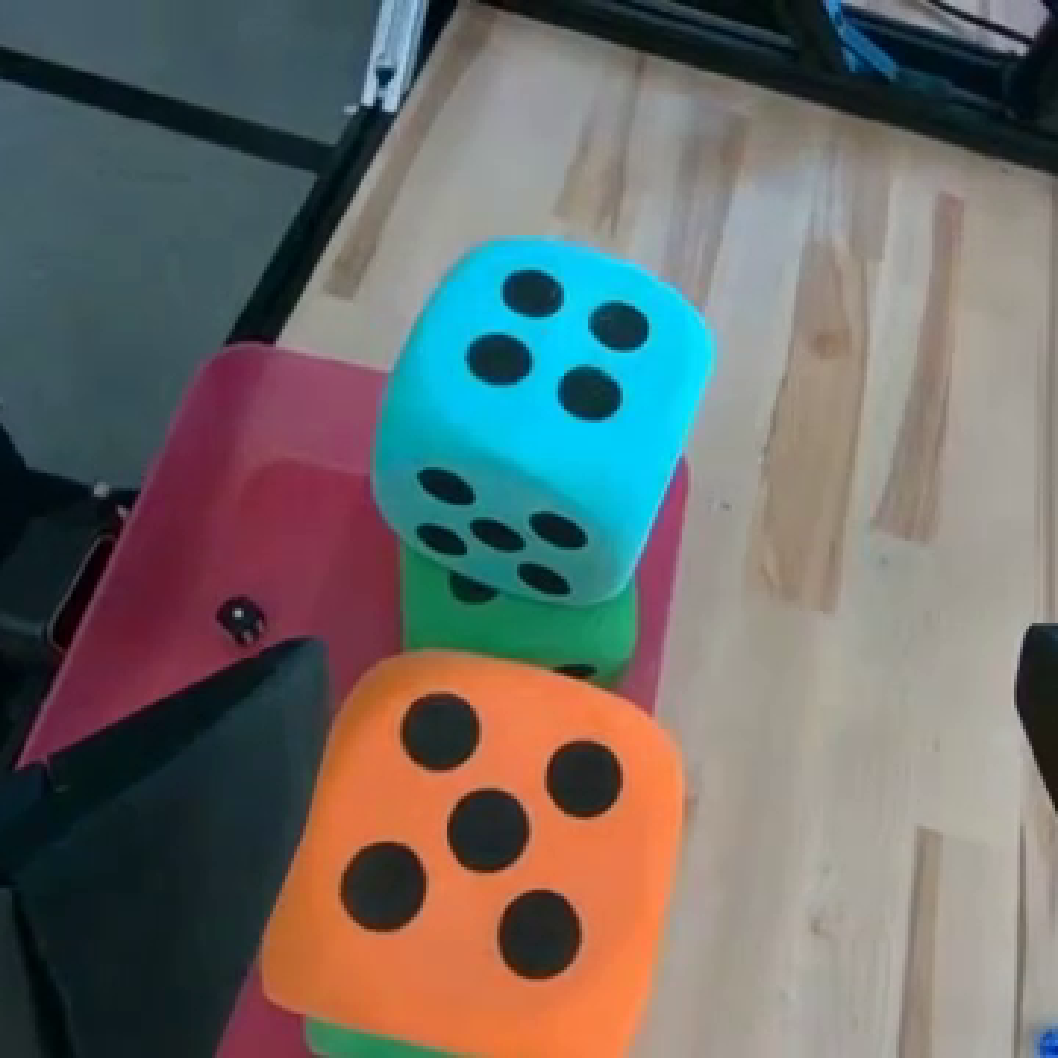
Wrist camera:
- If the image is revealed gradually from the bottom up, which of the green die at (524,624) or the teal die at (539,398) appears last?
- the teal die
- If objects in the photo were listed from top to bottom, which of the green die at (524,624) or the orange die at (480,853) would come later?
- the orange die
